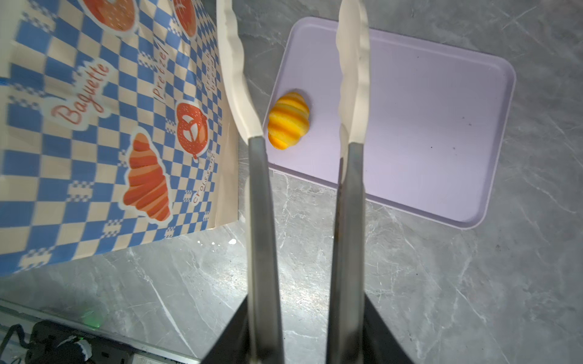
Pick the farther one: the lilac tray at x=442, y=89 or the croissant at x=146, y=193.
It's the lilac tray.
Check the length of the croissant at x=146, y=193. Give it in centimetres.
Estimated 6 centimetres.
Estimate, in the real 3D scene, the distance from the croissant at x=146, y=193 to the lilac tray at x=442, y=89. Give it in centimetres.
43 centimetres
